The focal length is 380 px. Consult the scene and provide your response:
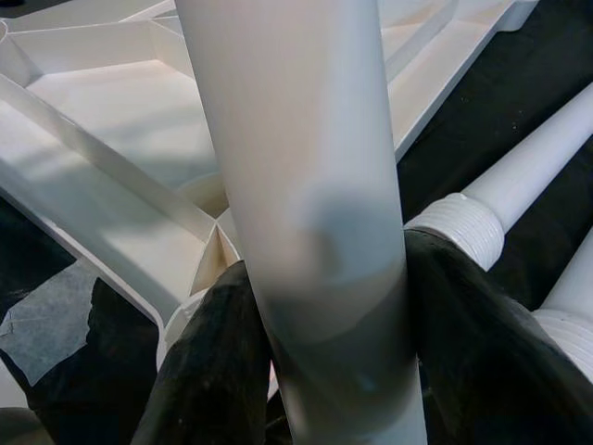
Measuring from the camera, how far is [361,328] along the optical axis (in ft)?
0.228

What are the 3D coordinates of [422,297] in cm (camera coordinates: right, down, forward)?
(2.4, 1.5, 7.1)

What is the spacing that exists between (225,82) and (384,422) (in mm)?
75

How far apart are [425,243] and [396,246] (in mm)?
12

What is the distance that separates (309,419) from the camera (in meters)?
0.081

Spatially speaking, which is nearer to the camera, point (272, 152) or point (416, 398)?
point (272, 152)

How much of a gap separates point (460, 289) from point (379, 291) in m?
0.014

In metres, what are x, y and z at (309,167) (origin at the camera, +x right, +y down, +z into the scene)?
(0.002, -0.008, 0.061)

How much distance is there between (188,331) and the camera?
6.6 cm

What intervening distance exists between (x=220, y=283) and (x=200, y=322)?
11 mm

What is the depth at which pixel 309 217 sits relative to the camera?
0.207 feet

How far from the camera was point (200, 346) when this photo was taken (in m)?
0.062

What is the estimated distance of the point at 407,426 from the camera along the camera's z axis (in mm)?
84

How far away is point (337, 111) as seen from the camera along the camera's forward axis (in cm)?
6.1

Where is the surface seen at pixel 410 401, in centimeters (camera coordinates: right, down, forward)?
(2.5, 4.1, 8.3)

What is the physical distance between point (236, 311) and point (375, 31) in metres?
0.056

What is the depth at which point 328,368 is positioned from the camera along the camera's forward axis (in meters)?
0.073

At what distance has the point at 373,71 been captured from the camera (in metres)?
0.065

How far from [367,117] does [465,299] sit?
3.5cm

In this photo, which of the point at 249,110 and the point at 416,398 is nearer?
the point at 249,110
